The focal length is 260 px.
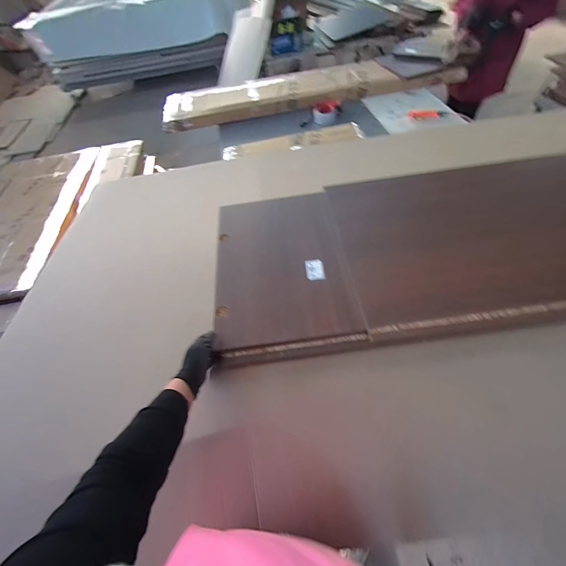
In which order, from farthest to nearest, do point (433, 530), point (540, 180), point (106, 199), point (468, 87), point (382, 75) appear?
point (468, 87)
point (382, 75)
point (106, 199)
point (540, 180)
point (433, 530)

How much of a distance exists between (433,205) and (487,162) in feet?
0.64

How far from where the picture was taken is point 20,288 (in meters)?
1.53

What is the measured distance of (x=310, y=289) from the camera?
2.174ft

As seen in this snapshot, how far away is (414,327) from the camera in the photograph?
58.3cm

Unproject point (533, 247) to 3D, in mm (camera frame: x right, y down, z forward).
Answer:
(747, -104, 770)

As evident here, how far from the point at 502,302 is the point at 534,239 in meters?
0.20

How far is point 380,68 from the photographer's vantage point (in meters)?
1.54

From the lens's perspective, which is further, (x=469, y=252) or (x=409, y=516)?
(x=469, y=252)

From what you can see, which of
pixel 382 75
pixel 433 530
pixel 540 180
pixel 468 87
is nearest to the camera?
pixel 433 530

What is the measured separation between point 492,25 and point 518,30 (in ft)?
0.45

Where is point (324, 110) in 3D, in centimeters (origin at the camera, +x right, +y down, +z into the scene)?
(22.1, -93.1, 139.2)

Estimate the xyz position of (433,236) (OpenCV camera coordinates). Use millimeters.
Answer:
(569, -174, 975)

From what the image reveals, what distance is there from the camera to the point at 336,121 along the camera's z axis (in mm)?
1391

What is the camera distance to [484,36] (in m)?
1.53

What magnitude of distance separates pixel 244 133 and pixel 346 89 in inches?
25.77

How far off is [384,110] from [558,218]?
1.00 metres

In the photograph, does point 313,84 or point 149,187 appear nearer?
point 149,187

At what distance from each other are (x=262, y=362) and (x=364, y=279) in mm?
349

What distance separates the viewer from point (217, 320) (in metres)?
0.61

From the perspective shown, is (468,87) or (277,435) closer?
(277,435)

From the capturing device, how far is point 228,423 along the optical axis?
59.3 cm

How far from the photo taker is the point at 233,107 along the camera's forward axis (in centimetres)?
154.1
